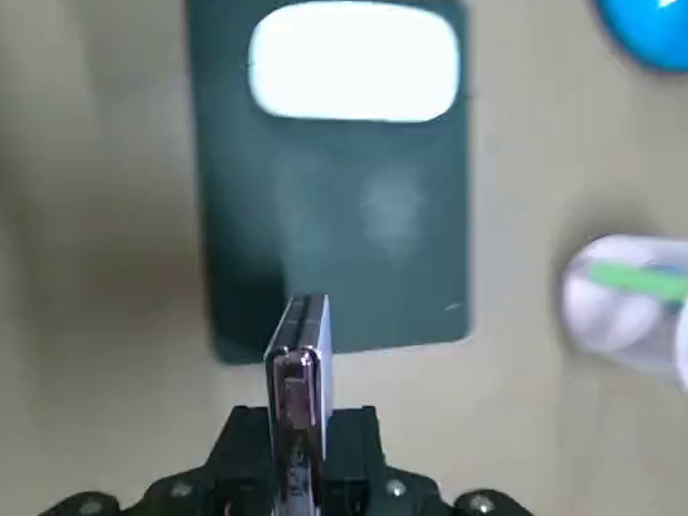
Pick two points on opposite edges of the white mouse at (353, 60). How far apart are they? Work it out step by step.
Real span: about 5.9 cm
Opposite edges: (351, 119), (356, 1)
Span in pixels = sqrt((356 - 351)^2 + (119 - 1)^2) = 118 px
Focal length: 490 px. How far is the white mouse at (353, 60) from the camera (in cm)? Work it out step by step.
Depth = focal length * real span / span in pixels = 490 * 5.9 / 118 = 24.5 cm
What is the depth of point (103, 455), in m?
0.280
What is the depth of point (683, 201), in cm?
33.9
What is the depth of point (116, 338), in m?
0.273
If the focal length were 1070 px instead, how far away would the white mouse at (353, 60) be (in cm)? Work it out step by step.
Depth = focal length * real span / span in pixels = 1070 * 5.9 / 118 = 53.5 cm
